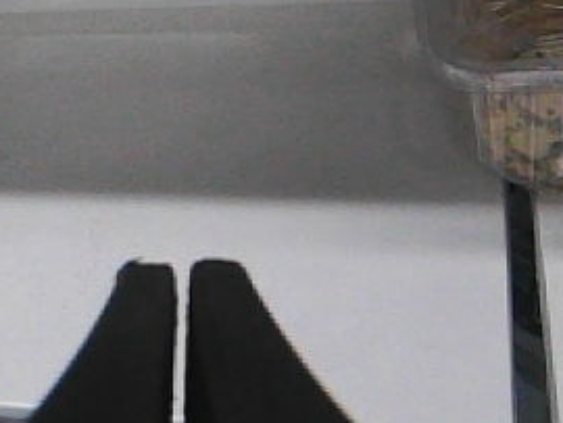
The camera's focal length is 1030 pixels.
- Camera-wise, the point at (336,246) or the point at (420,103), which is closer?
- The point at (336,246)
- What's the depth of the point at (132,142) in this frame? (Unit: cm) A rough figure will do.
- 58 centimeters
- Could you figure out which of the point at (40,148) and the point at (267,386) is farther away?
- The point at (40,148)
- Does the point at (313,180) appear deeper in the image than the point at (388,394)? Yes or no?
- Yes
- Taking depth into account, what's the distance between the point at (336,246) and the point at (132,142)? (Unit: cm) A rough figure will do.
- 15 centimeters
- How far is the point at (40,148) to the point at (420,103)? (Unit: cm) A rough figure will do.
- 22 centimeters
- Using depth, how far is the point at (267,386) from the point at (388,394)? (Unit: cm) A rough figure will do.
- 35 centimeters
